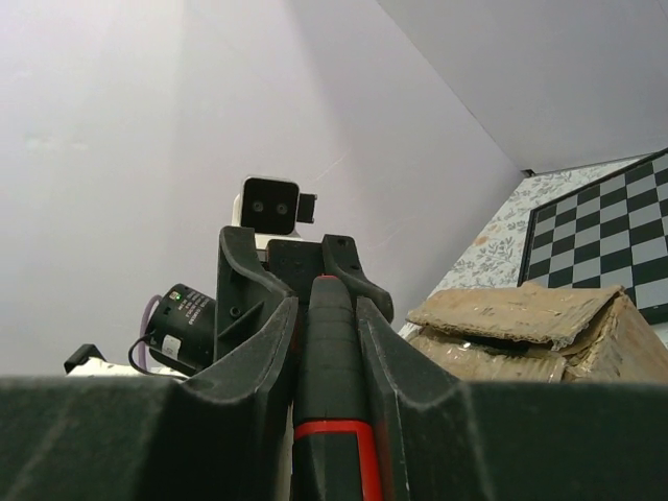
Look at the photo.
(1) How far off is the spot at 388,264 from whoever took this picture?
Solution: 86.7cm
(2) Along the viewing direction, how far away is the spot at 135,371?
Solution: 42.5cm
(3) what depth is the spot at 502,124 at
Solution: 87.2cm
(4) Distance of the spot at 175,232 from the lens?
Solution: 73.1cm
